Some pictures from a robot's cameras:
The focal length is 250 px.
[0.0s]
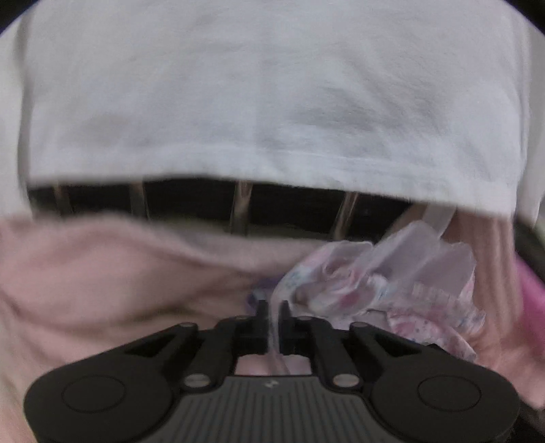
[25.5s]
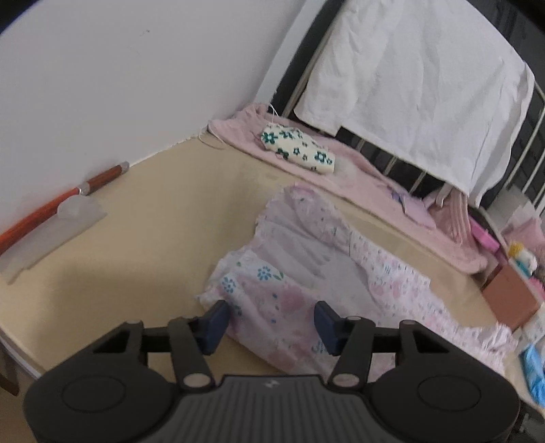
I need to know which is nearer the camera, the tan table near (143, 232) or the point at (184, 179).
The tan table near (143, 232)
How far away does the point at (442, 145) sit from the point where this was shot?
Approximately 62.5 centimeters
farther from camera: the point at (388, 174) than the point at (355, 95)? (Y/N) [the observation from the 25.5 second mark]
Y
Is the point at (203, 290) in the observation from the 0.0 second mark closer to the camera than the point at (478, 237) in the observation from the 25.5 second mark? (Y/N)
Y
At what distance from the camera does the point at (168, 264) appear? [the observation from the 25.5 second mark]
Approximately 19.0 centimeters
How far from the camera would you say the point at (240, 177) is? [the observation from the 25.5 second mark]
Approximately 37.8 centimeters
